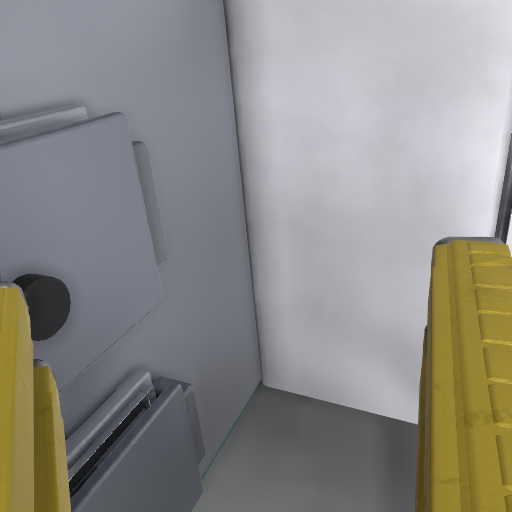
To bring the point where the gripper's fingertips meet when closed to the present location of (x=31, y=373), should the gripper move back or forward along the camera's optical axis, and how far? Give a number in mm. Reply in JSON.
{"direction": "back", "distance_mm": 34}

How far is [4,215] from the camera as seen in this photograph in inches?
7.20

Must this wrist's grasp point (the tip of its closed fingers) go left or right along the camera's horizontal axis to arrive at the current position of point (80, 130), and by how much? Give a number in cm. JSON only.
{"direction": "left", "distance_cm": 7.7}

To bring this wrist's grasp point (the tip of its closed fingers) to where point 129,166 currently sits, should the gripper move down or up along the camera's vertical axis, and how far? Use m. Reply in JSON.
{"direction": "up", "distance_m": 0.069}

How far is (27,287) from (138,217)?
9.7 cm

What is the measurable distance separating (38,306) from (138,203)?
0.324ft

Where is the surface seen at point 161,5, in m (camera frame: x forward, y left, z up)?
(0.318, 0.067, 0.178)

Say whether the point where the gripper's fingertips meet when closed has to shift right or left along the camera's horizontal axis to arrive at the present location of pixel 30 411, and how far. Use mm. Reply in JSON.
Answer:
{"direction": "left", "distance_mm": 43}

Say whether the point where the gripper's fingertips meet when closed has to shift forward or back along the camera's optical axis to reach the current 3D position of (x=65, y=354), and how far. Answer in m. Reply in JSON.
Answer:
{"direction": "forward", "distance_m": 0.075}

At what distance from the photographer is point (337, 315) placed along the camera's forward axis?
1.608 ft

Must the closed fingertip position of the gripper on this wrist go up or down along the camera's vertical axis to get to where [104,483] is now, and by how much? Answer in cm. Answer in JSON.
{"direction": "down", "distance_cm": 11.2}

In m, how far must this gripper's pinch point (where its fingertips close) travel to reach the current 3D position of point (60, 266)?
0.109

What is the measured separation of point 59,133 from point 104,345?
11.3 cm

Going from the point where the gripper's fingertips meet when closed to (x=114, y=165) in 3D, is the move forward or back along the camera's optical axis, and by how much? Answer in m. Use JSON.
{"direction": "forward", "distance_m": 0.091}

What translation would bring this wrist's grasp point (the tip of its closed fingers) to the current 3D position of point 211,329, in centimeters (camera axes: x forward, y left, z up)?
(29.6, 3.7, -5.3)

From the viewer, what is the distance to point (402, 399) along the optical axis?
0.503m

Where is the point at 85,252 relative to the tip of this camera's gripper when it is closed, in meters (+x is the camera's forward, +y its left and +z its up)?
(0.080, 0.079, 0.021)

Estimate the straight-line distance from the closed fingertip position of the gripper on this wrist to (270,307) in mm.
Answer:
382

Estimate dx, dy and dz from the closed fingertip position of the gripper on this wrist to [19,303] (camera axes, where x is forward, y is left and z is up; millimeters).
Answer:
(-20, 59, 6)

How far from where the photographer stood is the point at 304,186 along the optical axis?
43.9cm
